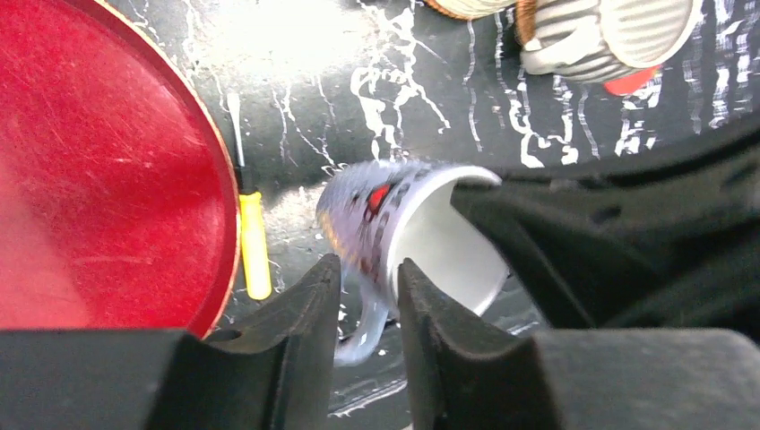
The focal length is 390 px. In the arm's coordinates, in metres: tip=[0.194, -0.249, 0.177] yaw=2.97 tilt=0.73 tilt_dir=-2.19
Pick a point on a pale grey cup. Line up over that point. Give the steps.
Pale grey cup: at (389, 217)
Going straight down, the gripper lands at: (366, 264)
Error right in the picture: about 0.006 m
Error up in the picture: about 0.020 m
Picture right, in the arm's axes = (cos(yaw), sin(yaw)) = (cos(2.97), sin(2.97)) = (-0.985, 0.171)
Picture up, in the arm's axes = (-sin(yaw), cos(yaw)) = (-0.171, -0.985)
Move = error right * picture right + error up * picture up = 0.006 * (-0.985, 0.171) + 0.020 * (-0.171, -0.985) = (-0.009, -0.019) m
Goal = tip + move = (0.194, -0.249) + (-0.009, -0.019) = (0.185, -0.268) m
Length of the move = sqrt((-0.009)^2 + (-0.019)^2) = 0.021 m
Lined up before the move (within 0.02 m)? 0.021 >= 0.02, so no
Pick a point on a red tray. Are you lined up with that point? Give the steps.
Red tray: at (119, 248)
Going straight down, the gripper lands at: (366, 264)
Error right in the picture: about -0.118 m
Error up in the picture: about -0.029 m, ignoring height (the point only appears above the landing spot because of the viewpoint)
Picture right, in the arm's axes = (cos(yaw), sin(yaw)) = (cos(2.97), sin(2.97)) = (-0.985, 0.171)
Picture up, in the arm's axes = (-sin(yaw), cos(yaw)) = (-0.171, -0.985)
Move = error right * picture right + error up * picture up = -0.118 * (-0.985, 0.171) + (-0.029) * (-0.171, -0.985) = (0.121, 0.008) m
Goal = tip + move = (0.194, -0.249) + (0.121, 0.008) = (0.315, -0.241) m
Length of the move = sqrt(0.121^2 + 0.008^2) = 0.121 m
Lined up (within 0.02 m)? 0.121 >= 0.02, so no
